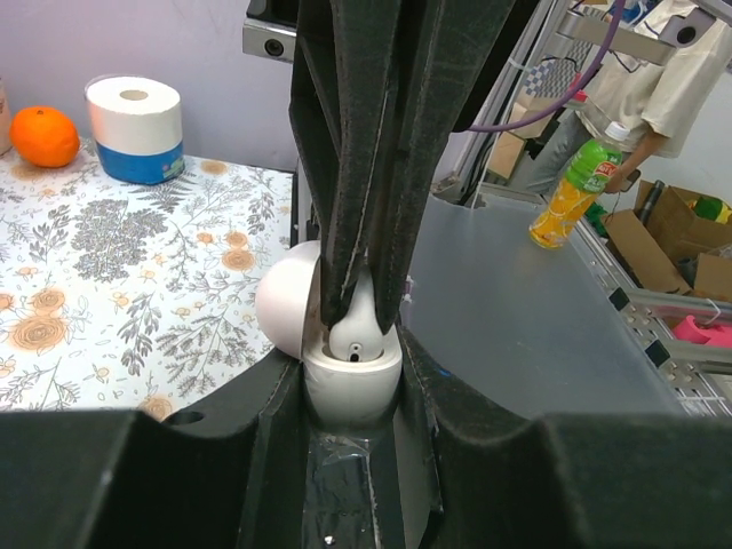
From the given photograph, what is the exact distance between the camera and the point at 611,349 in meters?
0.63

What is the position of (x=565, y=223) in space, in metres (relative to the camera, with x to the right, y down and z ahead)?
(0.346, -0.091, 0.741)

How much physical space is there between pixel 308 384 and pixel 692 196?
2341 mm

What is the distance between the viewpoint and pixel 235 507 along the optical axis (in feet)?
0.19

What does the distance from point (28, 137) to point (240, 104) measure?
0.29 metres

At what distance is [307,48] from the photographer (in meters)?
0.12

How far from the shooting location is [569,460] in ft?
0.11

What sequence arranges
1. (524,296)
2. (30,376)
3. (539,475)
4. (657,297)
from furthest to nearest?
(657,297), (524,296), (30,376), (539,475)

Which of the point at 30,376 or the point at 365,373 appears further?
the point at 30,376

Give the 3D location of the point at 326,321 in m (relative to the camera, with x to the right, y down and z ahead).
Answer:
(-0.007, 0.010, 0.105)

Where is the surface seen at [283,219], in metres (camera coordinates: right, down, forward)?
(-0.106, -0.086, 0.646)

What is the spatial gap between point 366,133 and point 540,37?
696 millimetres

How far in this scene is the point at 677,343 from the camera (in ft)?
2.11

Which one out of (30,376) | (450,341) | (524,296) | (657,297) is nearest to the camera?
(30,376)

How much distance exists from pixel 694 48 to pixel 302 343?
2.773ft

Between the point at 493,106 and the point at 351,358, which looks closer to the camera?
the point at 351,358

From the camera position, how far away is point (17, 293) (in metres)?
0.44

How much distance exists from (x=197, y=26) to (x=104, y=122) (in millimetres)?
195

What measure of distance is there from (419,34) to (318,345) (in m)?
0.07

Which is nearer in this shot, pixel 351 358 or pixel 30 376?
pixel 351 358

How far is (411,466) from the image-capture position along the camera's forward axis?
92 mm

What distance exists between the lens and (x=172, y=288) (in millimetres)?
500

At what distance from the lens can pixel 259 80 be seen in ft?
2.25
